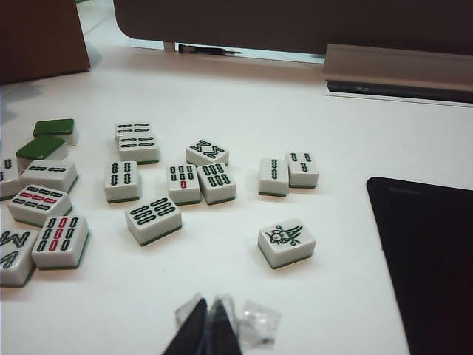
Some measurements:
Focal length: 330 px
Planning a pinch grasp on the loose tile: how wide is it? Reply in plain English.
Best guess: 4.7 cm.
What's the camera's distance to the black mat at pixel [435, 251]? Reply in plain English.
32.6 cm or so.
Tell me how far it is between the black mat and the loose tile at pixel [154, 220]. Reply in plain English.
27.0 cm
